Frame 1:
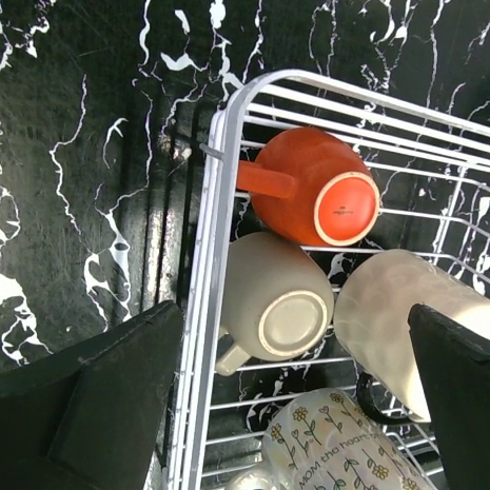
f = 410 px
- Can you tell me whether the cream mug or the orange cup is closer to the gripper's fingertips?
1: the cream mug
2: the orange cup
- 2
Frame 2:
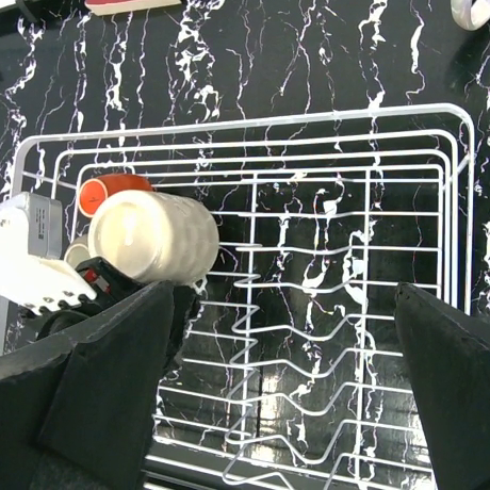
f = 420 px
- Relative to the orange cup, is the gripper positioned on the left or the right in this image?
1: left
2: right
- 2
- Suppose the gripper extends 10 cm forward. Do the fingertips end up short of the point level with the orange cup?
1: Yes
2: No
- 1
